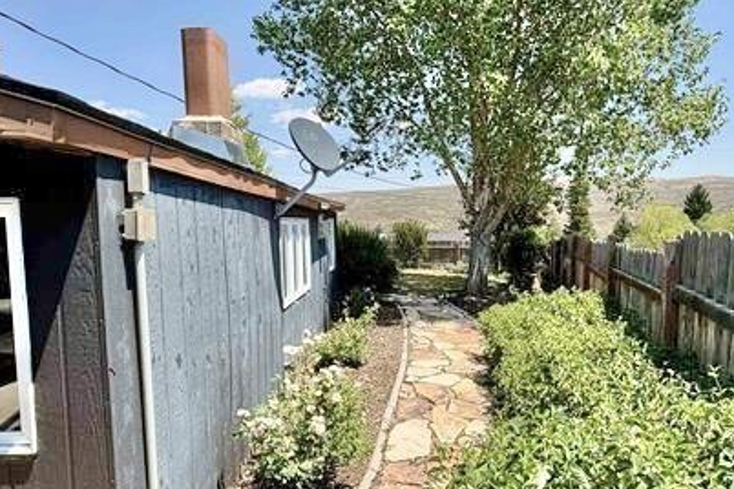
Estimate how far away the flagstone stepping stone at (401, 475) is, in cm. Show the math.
Edges: (381, 476), (427, 476)
True size: about 40.3 cm
Size in the image = 427 - 381 = 46 px
Focal length: about 520 px
Distance from the camera = focal length * true size / size in the image = 520 * 40.3 / 46 = 455.6 cm
